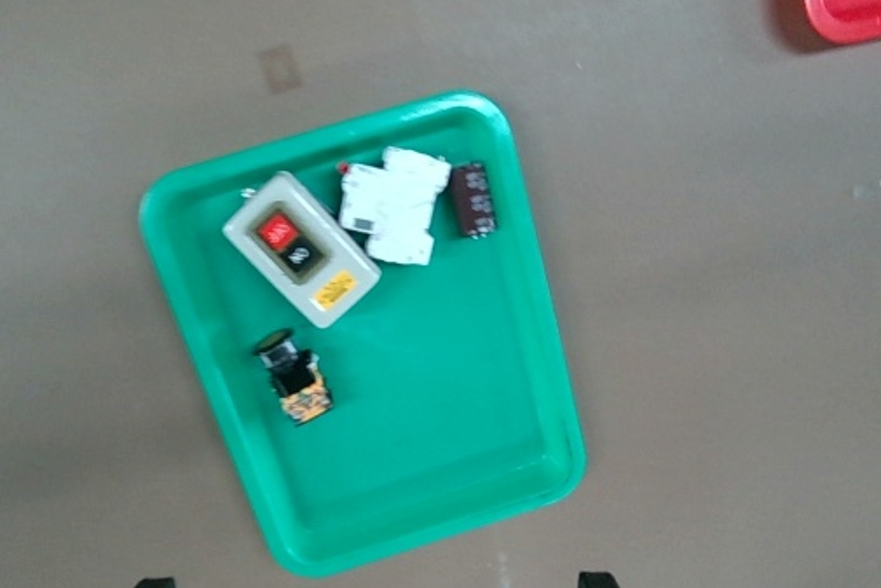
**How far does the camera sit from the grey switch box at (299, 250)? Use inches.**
around 17.8 inches

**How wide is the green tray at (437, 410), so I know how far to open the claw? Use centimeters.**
around 26.5 centimeters

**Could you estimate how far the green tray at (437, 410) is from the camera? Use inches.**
around 21.6 inches

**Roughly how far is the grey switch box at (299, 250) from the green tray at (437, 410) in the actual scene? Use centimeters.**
around 17.9 centimeters

